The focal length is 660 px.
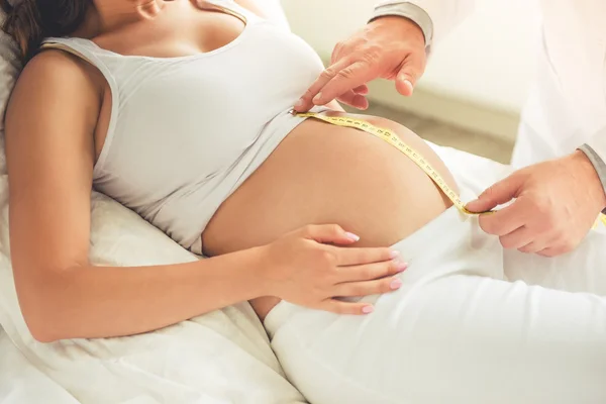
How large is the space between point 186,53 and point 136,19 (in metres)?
0.14

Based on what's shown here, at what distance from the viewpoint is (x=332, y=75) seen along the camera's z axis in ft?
3.96

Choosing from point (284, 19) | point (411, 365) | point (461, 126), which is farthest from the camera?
point (461, 126)

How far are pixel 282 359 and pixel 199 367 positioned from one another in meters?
0.15

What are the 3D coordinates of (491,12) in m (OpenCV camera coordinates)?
(0.60, -0.60, 2.09)

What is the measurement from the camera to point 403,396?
36.6 inches

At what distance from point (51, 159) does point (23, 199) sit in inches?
2.9

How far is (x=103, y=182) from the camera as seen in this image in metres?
1.19

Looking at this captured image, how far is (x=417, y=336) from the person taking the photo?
0.95 meters

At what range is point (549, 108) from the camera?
136cm

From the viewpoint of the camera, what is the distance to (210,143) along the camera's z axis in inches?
45.8

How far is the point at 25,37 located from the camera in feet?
4.00

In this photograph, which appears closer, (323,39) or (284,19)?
(284,19)

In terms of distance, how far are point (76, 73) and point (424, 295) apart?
703 millimetres

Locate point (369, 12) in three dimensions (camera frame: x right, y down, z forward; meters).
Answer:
(0.23, -0.66, 2.32)

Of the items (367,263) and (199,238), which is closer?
(367,263)

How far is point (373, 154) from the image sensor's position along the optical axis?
1.12m

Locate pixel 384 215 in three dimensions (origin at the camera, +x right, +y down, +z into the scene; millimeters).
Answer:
(131, 22, 1061)

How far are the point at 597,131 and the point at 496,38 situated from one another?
1.08 m

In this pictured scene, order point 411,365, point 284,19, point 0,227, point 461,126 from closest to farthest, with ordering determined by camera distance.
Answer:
point 411,365 < point 0,227 < point 284,19 < point 461,126

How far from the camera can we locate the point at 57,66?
1148mm

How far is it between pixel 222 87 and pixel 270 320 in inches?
16.6

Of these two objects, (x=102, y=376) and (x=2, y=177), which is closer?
(x=102, y=376)
